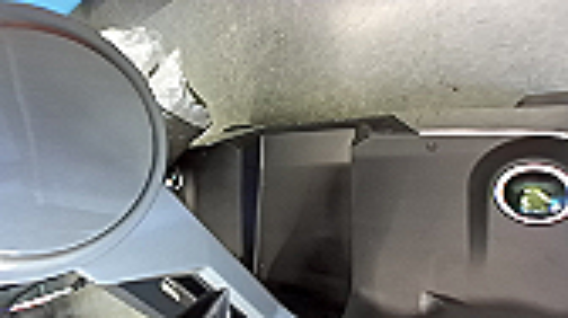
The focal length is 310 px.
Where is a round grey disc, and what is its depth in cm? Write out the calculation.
Position in the image: (79, 140)
Opposite edges: (76, 42), (76, 245)
Span in the image = 245 - 42 = 203 px
Physical span ≈ 12.1 cm
Depth = focal length · physical span / span in the image = 310 · 12.1 / 203 = 18.5 cm
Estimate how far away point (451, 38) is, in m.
0.52
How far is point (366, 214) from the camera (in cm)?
35.9
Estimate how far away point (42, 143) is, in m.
0.17
